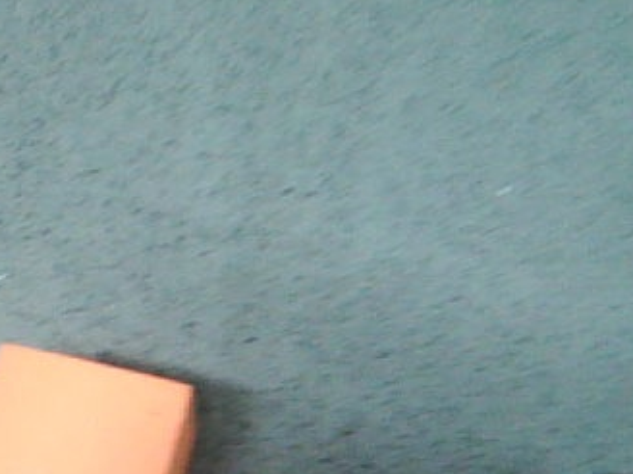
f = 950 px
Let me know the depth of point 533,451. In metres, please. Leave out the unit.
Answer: 0.351
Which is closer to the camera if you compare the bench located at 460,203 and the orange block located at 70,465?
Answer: orange block
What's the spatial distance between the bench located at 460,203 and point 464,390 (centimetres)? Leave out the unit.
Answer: 7.7
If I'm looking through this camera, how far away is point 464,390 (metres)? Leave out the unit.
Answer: 0.357
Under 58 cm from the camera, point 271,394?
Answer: yes
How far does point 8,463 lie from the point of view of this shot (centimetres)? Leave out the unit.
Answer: 27.0
